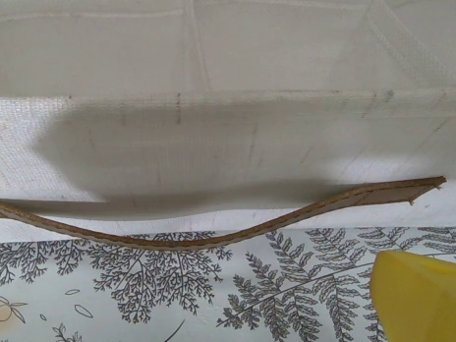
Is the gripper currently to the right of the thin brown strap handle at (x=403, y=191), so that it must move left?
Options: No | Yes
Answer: No
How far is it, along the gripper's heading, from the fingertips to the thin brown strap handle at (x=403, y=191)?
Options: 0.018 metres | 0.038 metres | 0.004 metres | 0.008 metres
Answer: 0.038 metres
